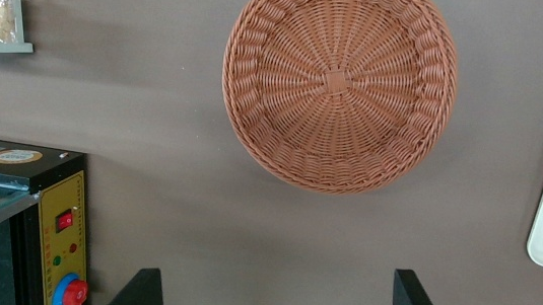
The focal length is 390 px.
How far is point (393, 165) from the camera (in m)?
0.524
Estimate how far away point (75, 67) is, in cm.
56.4
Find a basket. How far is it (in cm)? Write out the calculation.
Location: (340, 75)
Endpoints: (223, 75), (456, 75)
Size in pixels = 456 - 223 = 233 px
Actual size ≈ 28.8 cm
Distance = focal length * actual size / size in pixels = 390 * 28.8 / 233 = 48.2 cm
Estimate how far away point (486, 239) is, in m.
0.591
